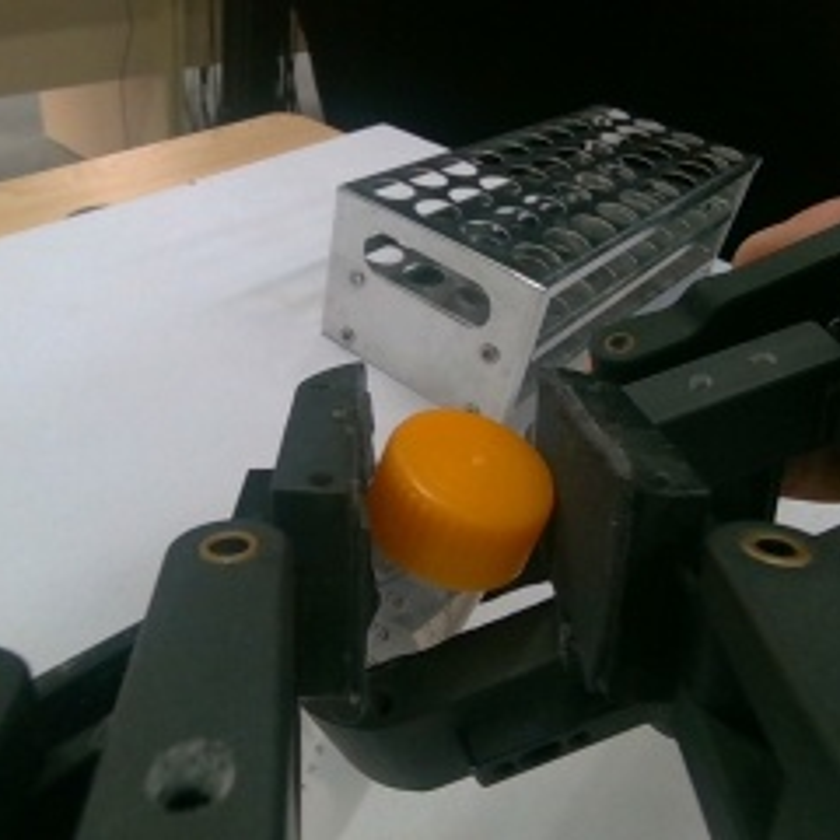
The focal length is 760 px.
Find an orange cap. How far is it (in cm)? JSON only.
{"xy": [460, 502], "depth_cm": 9.3}
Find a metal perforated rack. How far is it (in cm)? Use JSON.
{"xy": [512, 239], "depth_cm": 29.8}
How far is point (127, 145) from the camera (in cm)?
170.6
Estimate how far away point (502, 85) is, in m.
1.16
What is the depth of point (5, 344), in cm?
32.3
